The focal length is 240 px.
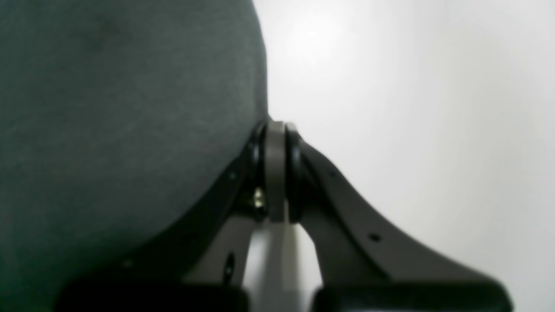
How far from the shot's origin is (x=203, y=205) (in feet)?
0.234

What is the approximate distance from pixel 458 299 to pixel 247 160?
7.1 cm

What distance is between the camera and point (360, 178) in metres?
0.112

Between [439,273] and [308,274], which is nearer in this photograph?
[439,273]

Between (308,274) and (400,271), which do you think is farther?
(308,274)

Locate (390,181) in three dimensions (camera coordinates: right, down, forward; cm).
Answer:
(5.3, 1.2, 11.2)

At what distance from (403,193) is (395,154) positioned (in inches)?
0.77

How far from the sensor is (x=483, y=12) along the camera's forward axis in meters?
0.102

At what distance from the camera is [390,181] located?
0.112m

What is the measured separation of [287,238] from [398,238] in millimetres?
64

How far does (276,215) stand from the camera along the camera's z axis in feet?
0.320

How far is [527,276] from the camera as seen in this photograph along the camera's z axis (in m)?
0.118

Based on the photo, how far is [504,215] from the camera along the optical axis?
11.4 centimetres

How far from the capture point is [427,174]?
11.1 centimetres

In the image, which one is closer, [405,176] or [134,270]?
[134,270]

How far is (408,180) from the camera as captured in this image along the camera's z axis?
4.40 inches

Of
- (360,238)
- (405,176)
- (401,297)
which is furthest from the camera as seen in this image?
(405,176)

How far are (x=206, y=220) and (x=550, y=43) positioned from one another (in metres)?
0.163

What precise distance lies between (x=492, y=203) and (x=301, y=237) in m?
0.094

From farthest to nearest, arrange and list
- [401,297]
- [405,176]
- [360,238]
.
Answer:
[405,176]
[360,238]
[401,297]

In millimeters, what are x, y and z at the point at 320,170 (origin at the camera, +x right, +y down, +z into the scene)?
(15, 5, 83)

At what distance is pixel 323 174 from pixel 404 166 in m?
0.053

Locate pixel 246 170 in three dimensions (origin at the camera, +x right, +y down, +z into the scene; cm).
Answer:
(-1.1, 0.5, 8.7)
